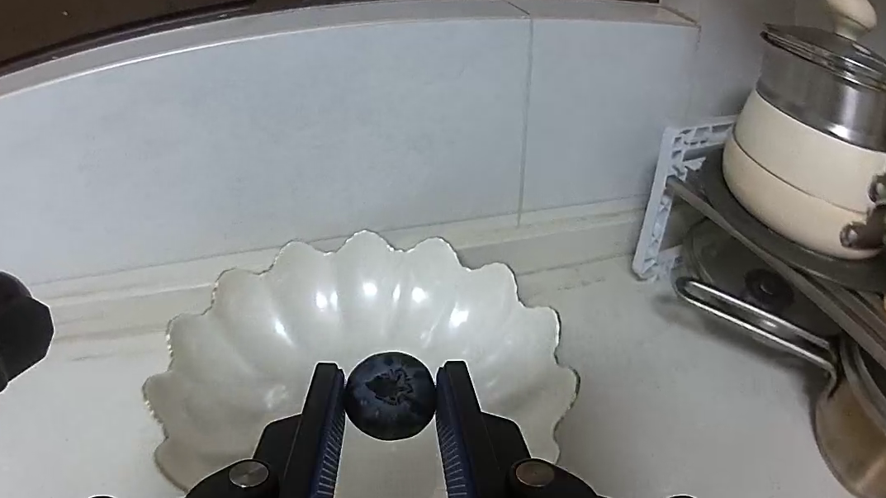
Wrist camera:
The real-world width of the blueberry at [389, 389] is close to 21 mm.
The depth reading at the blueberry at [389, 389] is 113 mm.
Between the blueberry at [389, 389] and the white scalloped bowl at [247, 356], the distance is 308 mm.
